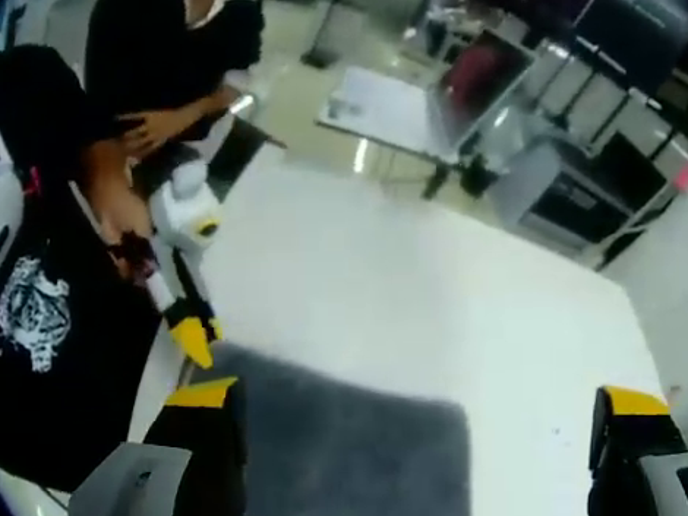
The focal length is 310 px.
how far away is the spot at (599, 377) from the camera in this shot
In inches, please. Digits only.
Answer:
17.8
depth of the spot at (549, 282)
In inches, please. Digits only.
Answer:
23.8
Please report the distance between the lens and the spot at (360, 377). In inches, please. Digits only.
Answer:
13.9
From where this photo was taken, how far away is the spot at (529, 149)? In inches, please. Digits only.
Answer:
76.2
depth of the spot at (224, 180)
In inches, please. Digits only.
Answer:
19.2
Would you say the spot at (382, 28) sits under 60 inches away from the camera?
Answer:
No.
